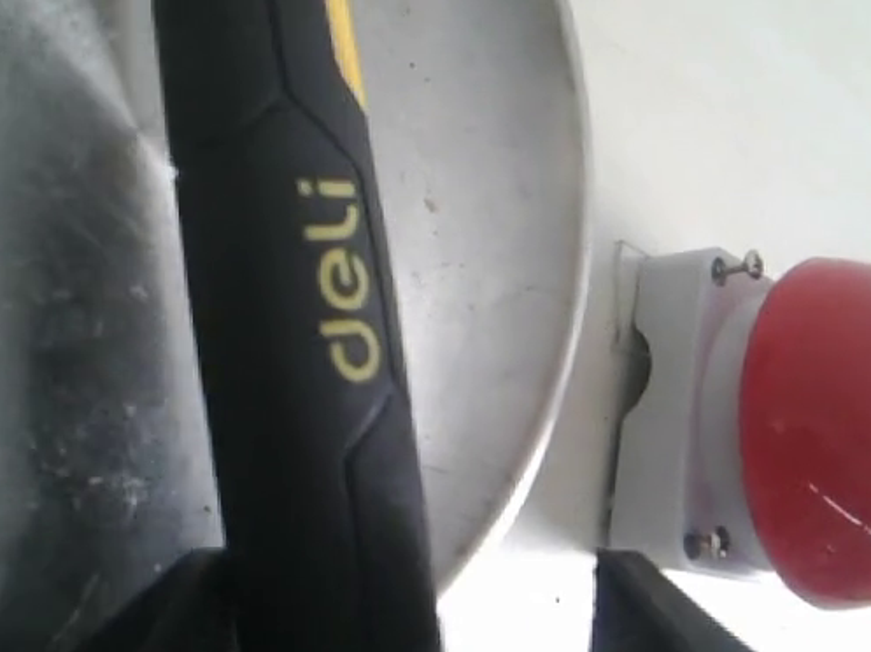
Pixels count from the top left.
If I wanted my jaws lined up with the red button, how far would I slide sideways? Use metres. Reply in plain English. 0.099 m right, roughly.
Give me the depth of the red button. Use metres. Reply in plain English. Around 0.196 m.
